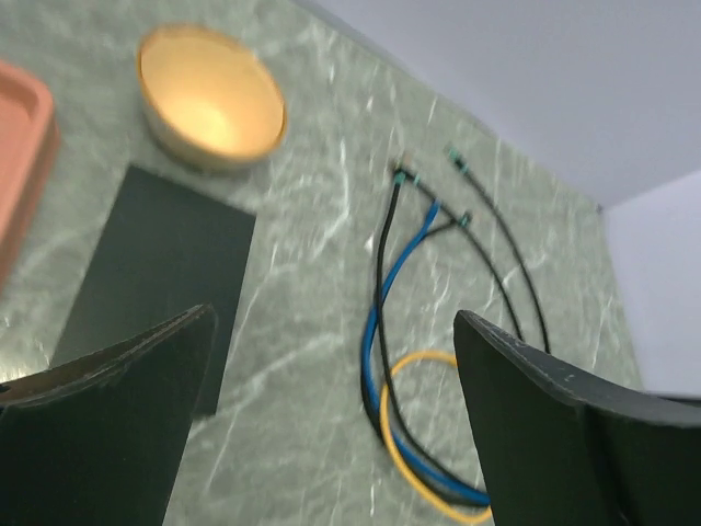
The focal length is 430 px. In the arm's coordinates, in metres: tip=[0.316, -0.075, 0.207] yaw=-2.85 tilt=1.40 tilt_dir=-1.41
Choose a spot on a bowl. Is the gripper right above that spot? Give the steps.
Bowl: pixel (215, 110)
Going straight down, the gripper lands at: (170, 395)
Gap right in the picture ≈ -0.017 m, after correcting for the viewing angle (in raw pixels, the point is right of the landing spot)
Gap up in the picture ≈ 0.233 m
Picture right, in the arm's axes = (cos(yaw), sin(yaw)) = (cos(-2.85), sin(-2.85)) = (-0.958, -0.287)
Picture up, in the arm's axes = (-sin(yaw), cos(yaw)) = (0.287, -0.958)
Move = gap right * picture right + gap up * picture up = -0.017 * (-0.958, -0.287) + 0.233 * (0.287, -0.958) = (0.083, -0.218) m
Target = tip + move = (0.316, -0.075) + (0.083, -0.218) = (0.399, -0.293) m
Length of the move = sqrt(0.083^2 + (-0.218)^2) = 0.233 m
Lined up (within 0.02 m)? 0.233 >= 0.02, so no
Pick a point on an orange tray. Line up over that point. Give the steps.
Orange tray: pixel (27, 121)
Going straight down, the gripper lands at: (170, 395)
Gap right in the picture ≈ -0.130 m
Gap up in the picture ≈ 0.159 m
Picture right, in the arm's axes = (cos(yaw), sin(yaw)) = (cos(-2.85), sin(-2.85)) = (-0.958, -0.287)
Picture up, in the arm's axes = (-sin(yaw), cos(yaw)) = (0.287, -0.958)
Move = gap right * picture right + gap up * picture up = -0.130 * (-0.958, -0.287) + 0.159 * (0.287, -0.958) = (0.170, -0.115) m
Target = tip + move = (0.316, -0.075) + (0.170, -0.115) = (0.486, -0.190) m
Length of the move = sqrt(0.170^2 + (-0.115)^2) = 0.205 m
Lined up before the move (within 0.02 m)? 0.205 >= 0.02, so no
